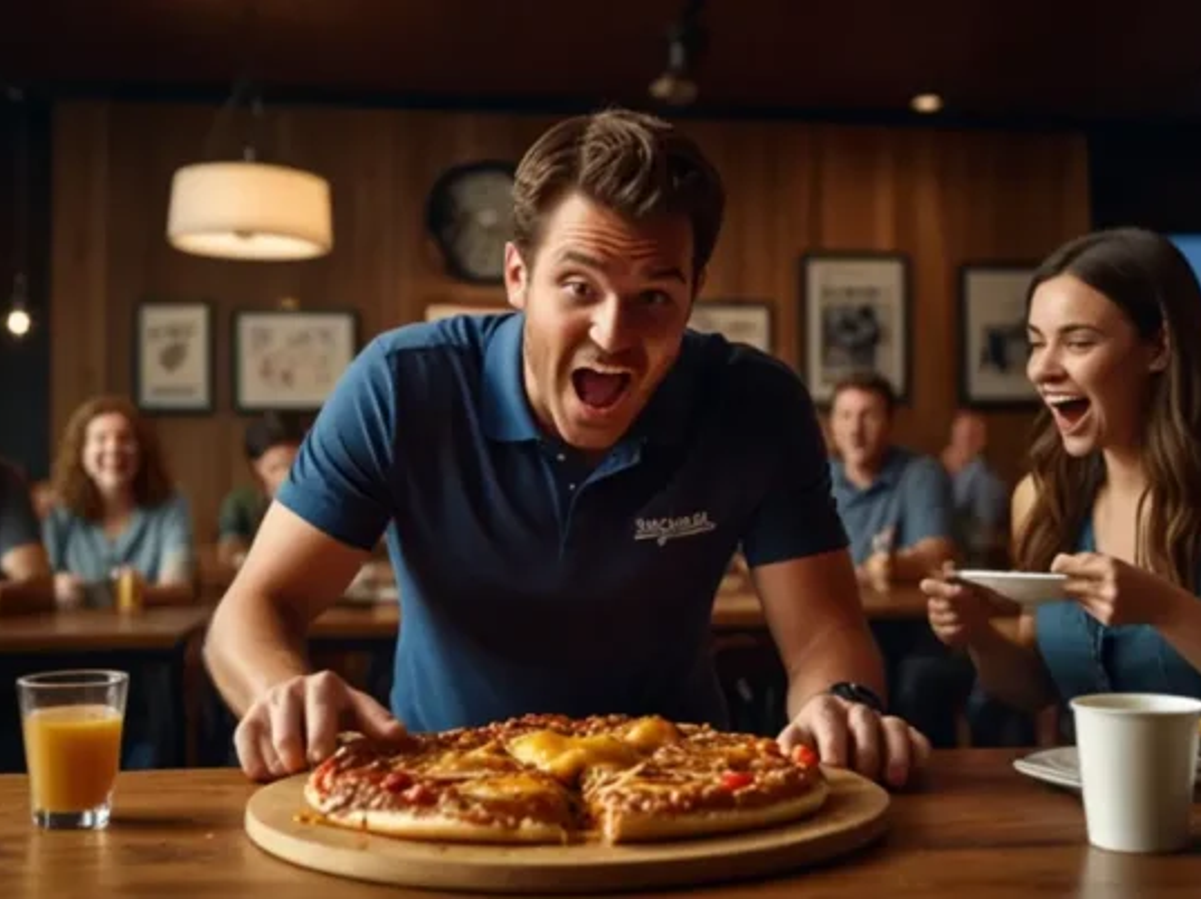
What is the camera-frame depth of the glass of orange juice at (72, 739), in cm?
141.5
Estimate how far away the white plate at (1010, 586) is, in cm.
164.8
